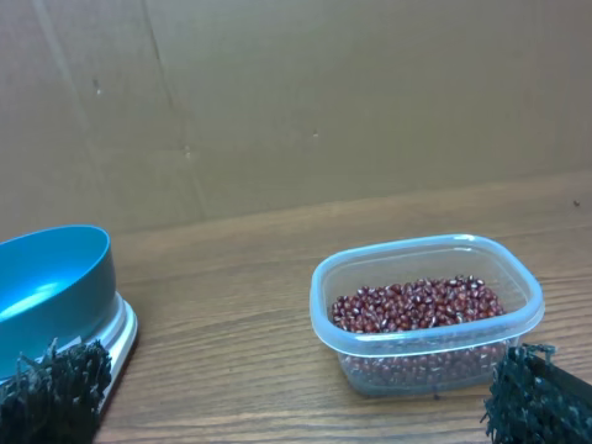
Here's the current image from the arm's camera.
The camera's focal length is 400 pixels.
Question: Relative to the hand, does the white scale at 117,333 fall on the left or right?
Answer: Going by the photo, left.

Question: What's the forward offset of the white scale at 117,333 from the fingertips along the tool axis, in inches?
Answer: Estimated 8.7 in.

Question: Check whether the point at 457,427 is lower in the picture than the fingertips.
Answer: Yes.

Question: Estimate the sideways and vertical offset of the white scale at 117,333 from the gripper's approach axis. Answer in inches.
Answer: It's 6.9 in left and 7.0 in down in the gripper's frame.

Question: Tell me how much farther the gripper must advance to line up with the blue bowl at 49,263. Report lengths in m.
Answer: Estimated 0.290 m.

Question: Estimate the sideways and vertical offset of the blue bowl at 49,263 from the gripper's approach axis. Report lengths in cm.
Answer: To center the blue bowl at 49,263 on the tool axis, the gripper moves 27.2 cm left and 14.5 cm down.

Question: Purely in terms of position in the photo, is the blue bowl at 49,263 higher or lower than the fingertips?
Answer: In the photo, the blue bowl at 49,263 appears higher than the fingertips.

